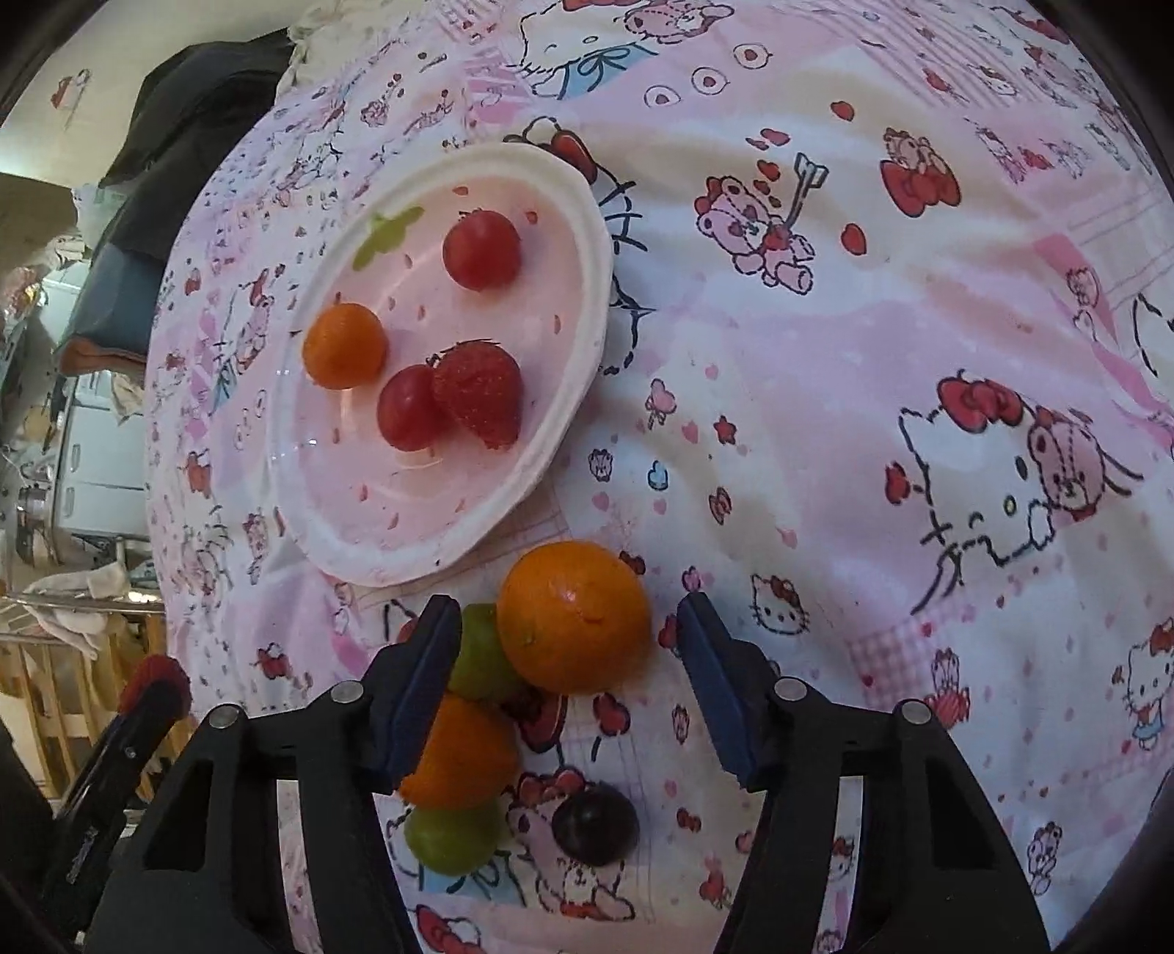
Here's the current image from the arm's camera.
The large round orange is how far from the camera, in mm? 108 millimetres
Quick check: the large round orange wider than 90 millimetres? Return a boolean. false
